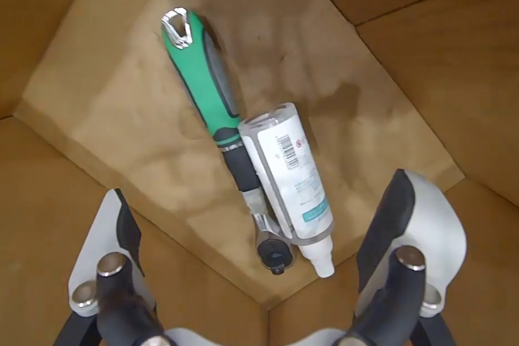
The bottle measures 37mm across.
The distance from the camera to the green-and-grey rubber-handled ratchet wrench is 172mm.
